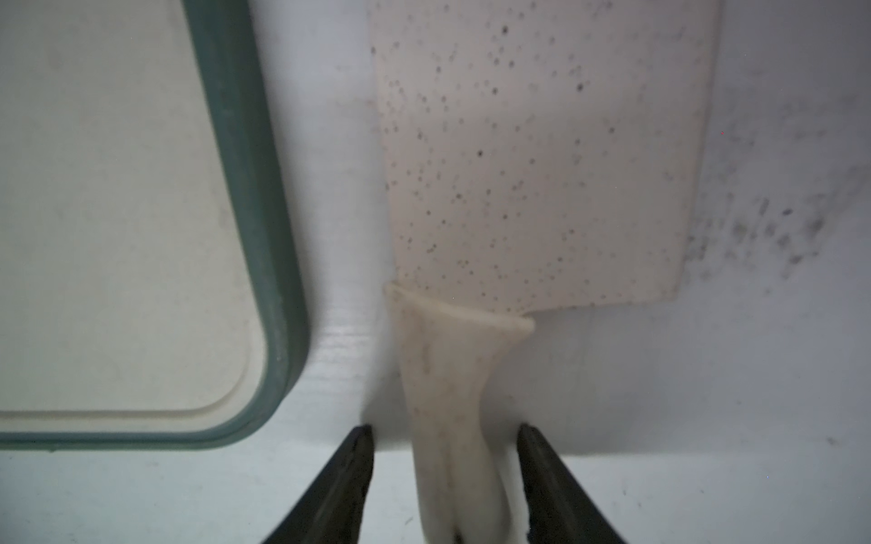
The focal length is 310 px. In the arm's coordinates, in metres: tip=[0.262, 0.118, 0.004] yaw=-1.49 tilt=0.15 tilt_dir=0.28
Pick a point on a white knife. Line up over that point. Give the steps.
White knife: pixel (447, 408)
Spot straight below the gripper: (436, 445)
Offset right in the picture ≈ 0.003 m
Offset up in the picture ≈ 0.023 m
Picture right, in the arm's axes = (cos(yaw), sin(yaw)) = (cos(-1.49), sin(-1.49)) = (0.081, -0.997)
Picture up, in the arm's axes = (-sin(yaw), cos(yaw)) = (0.997, 0.081)
Move = offset right × picture right + offset up × picture up = 0.003 × (0.081, -0.997) + 0.023 × (0.997, 0.081) = (0.023, -0.001) m
Target = tip + move = (0.262, 0.118) + (0.023, -0.001) = (0.285, 0.117) m
Length of the move = √(0.023² + (-0.001)²) = 0.023 m
Lined up before moving (within 0.02 m)? 0.023 ≥ 0.02, so no
